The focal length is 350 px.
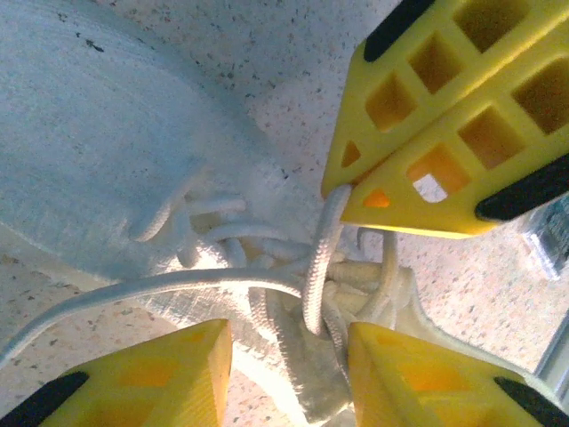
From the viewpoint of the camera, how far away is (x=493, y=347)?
254mm

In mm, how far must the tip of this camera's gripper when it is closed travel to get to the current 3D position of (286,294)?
14

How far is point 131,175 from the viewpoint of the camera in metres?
0.117

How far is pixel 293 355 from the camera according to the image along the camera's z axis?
0.326 feet

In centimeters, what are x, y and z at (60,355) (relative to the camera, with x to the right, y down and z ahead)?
(-8.5, 5.4, 12.9)

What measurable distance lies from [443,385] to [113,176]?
11.0 cm

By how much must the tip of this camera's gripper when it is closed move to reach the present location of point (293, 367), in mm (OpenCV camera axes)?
(1, 10, 6)

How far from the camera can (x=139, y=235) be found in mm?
99

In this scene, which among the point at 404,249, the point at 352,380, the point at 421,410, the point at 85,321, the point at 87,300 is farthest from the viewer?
the point at 404,249

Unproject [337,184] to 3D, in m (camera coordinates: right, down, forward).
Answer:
(0.013, -0.007, 0.087)

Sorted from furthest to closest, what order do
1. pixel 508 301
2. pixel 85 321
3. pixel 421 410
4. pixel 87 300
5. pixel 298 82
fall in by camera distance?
pixel 508 301 → pixel 298 82 → pixel 85 321 → pixel 87 300 → pixel 421 410

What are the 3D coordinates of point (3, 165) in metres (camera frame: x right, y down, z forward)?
(-0.078, -0.013, 0.095)

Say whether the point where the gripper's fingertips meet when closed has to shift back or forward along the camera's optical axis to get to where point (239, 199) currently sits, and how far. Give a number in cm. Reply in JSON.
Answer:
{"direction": "forward", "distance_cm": 2.7}

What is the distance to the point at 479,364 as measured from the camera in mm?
67

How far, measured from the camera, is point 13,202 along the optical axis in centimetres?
9.3

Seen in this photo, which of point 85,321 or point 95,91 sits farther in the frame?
point 85,321

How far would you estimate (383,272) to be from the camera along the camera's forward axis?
107 mm

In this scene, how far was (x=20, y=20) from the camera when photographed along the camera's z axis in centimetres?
10.1

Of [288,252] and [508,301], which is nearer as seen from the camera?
[288,252]

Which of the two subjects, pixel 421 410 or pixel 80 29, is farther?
pixel 80 29

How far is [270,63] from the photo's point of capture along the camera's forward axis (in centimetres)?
17.0

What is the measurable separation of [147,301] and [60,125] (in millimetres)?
62

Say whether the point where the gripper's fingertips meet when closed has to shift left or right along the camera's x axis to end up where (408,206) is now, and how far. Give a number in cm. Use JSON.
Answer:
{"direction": "right", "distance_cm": 2.6}

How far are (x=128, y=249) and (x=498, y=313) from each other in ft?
0.873

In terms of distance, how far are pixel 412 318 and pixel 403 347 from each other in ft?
0.139

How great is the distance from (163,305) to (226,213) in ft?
0.115
